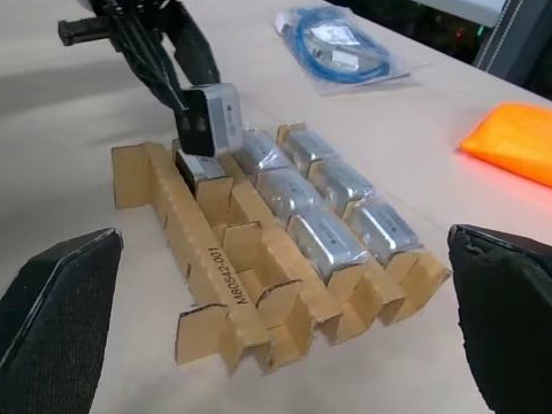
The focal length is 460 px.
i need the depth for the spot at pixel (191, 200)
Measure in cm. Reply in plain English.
The camera is separated from the spot at pixel (191, 200) by 30.7 centimetres.
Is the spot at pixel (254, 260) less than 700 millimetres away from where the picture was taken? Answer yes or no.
yes
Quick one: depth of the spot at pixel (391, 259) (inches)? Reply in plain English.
From the lens, the spot at pixel (391, 259) is about 11.4 inches away.
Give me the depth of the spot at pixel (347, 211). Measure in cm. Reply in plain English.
Looking through the camera, the spot at pixel (347, 211) is about 32.8 centimetres away.
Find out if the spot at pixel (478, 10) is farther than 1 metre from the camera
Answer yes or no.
no
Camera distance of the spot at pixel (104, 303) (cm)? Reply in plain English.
Looking through the camera, the spot at pixel (104, 303) is about 8.7 centimetres away.
